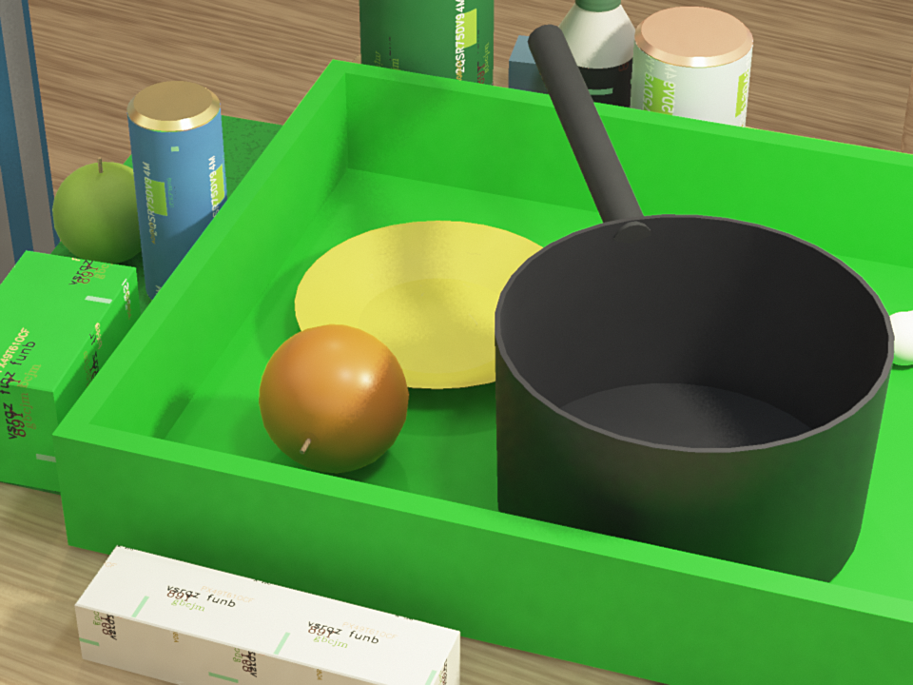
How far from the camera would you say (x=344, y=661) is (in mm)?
1005

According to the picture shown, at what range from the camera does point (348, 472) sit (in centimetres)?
116.5

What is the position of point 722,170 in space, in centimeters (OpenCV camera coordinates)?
(16.4, -10.6, 132.1)

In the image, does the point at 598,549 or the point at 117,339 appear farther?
the point at 117,339

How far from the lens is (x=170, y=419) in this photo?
3.907ft

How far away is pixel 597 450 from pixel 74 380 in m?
0.299

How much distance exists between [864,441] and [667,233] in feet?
0.582

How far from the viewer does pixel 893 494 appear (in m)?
1.151

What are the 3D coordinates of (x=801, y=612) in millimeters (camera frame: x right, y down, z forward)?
(159, 124, 988)

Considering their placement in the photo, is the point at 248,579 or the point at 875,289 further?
the point at 875,289

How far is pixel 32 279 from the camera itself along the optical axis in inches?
46.92

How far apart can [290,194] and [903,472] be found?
40.8cm

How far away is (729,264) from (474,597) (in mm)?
246

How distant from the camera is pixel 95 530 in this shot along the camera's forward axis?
43.65 inches

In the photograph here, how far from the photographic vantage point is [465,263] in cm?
130.7

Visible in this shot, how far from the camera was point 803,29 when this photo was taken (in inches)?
127.88

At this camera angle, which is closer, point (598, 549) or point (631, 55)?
point (598, 549)
